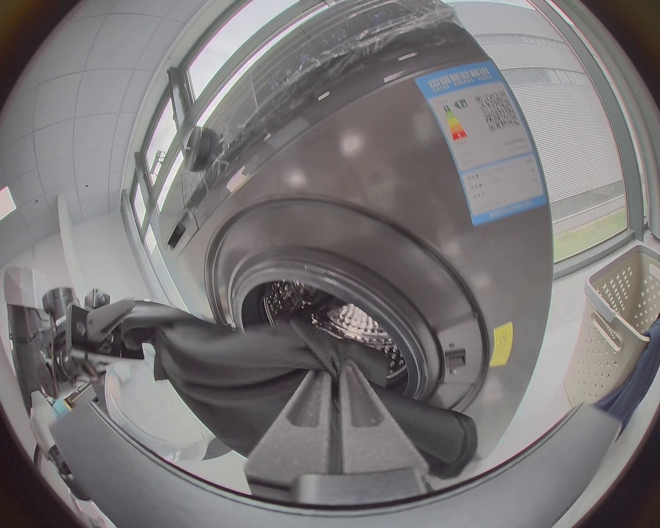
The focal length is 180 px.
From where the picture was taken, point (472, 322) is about 13.0 centimeters away.
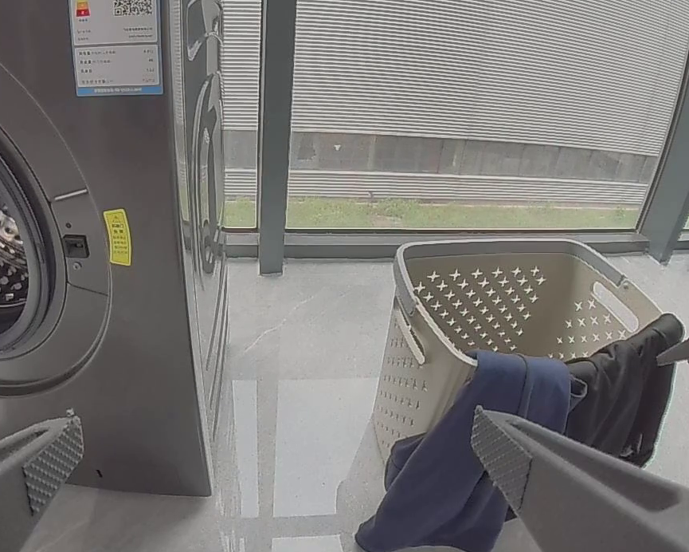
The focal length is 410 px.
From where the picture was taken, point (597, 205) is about 146.2 centimeters away.
